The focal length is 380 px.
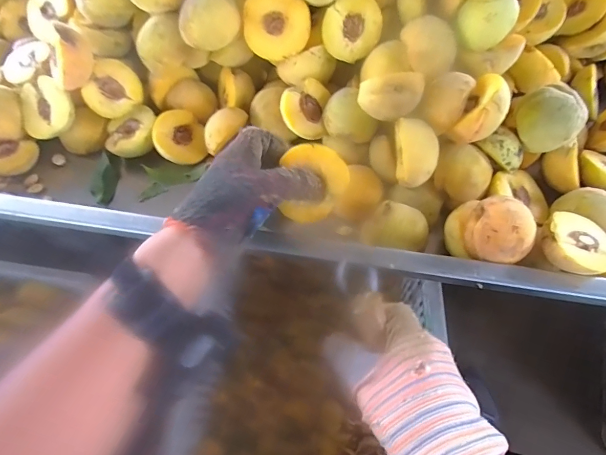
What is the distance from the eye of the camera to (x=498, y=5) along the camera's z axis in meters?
0.37

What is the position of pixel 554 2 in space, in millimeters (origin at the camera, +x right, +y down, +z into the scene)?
(301, -268, 444)

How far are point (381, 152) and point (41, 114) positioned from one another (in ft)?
1.34

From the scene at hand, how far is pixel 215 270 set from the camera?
0.982ft

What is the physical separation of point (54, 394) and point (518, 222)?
1.214ft

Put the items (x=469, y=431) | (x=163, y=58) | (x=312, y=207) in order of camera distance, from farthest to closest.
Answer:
(x=163, y=58), (x=312, y=207), (x=469, y=431)

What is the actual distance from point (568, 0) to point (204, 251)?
1.735ft

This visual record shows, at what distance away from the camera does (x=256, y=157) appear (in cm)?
33.9

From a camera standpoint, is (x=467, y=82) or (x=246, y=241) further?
(x=467, y=82)

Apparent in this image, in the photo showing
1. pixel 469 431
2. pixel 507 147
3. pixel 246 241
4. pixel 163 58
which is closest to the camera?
pixel 469 431

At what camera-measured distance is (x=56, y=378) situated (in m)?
0.24

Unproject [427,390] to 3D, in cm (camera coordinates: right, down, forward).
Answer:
(7.7, 10.0, 22.5)

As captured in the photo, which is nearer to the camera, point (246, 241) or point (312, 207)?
point (246, 241)

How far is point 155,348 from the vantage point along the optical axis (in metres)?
0.27

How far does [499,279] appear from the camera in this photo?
335 mm

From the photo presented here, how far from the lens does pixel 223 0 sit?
415mm

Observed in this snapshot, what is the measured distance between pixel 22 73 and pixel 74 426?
46.6 centimetres

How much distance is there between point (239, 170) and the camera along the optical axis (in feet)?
1.01

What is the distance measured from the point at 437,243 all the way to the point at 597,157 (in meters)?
0.21

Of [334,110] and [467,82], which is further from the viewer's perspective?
[334,110]

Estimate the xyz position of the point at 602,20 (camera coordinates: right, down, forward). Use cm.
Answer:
(35.4, -24.4, 43.7)

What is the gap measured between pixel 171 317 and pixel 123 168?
0.32 meters

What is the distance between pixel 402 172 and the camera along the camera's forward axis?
0.38 meters
